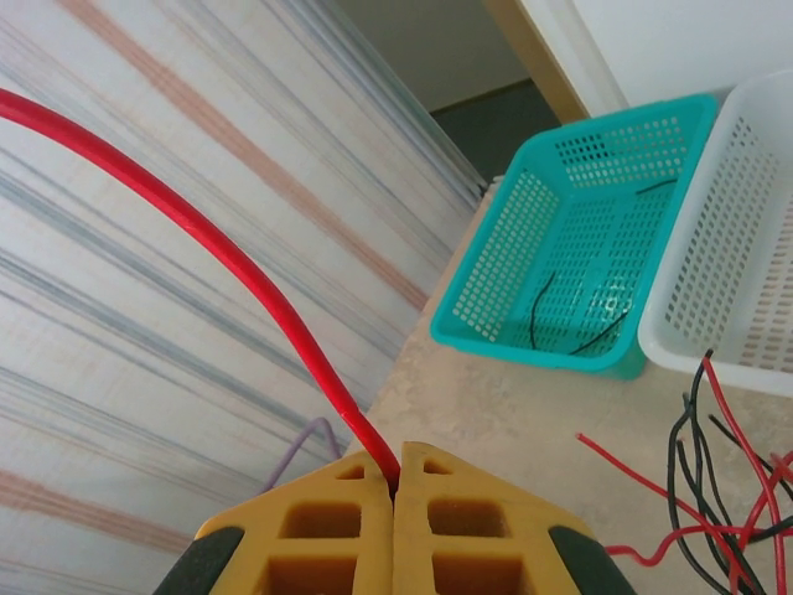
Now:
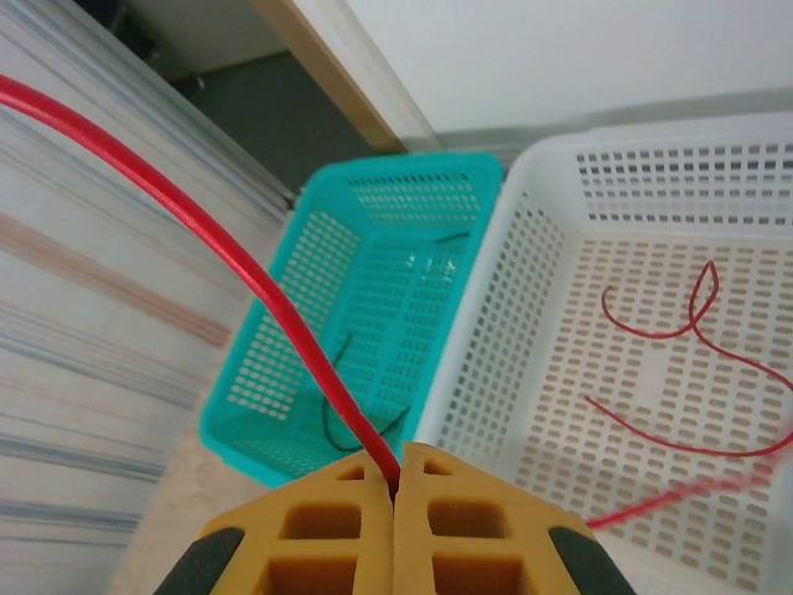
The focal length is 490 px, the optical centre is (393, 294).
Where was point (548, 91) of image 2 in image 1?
[757, 44]
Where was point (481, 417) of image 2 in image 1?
[704, 299]
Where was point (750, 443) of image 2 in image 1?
out of view
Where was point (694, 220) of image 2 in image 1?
out of view
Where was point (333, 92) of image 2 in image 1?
[540, 80]
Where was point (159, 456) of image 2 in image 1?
[366, 393]
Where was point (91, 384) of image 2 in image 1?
[326, 317]
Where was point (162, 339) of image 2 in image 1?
[378, 291]
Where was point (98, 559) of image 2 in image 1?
[315, 470]
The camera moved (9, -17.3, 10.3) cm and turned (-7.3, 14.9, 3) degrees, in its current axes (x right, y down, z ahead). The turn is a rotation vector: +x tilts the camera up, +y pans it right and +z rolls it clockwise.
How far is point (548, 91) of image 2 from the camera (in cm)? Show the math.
Same point in image 1: (757, 44)
Lens distortion: small
With the camera's turn undone = (757, 44) rotated by (7.3, -14.9, -3) degrees = (593, -12)
Shift in y = -12 − 91 = -103 px
Pixels from centre = -12 − 294 = -306 px
Depth = (focal length × move down − pixels from centre × move ahead) ÷ shift = (490 × (-17.3) − (-306) × 10.3) ÷ (-103) = (-8477 − (-3151.8)) ÷ (-103) = -5325.2 ÷ (-103) = 51.7 cm
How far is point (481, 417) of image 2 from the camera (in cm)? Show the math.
Same point in image 1: (704, 299)
Lens distortion: small
With the camera's turn undone = (704, 299) rotated by (7.3, -14.9, -3) degrees = (548, 228)
Shift in y = 228 − 417 = -189 px
Pixels from centre = 228 − 294 = -66 px
Depth = (focal length × move down − pixels from centre × move ahead) ÷ shift = (490 × (-17.3) − (-66) × 10.3) ÷ (-189) = (-8477 − (-679.8)) ÷ (-189) = -7797.2 ÷ (-189) = 41.3 cm
